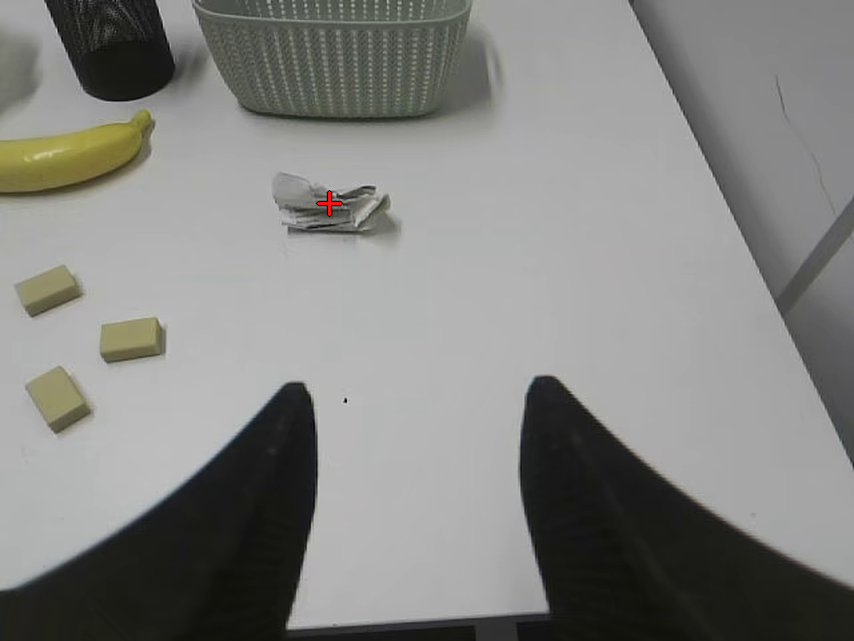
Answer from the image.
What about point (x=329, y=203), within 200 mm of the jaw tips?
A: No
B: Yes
A
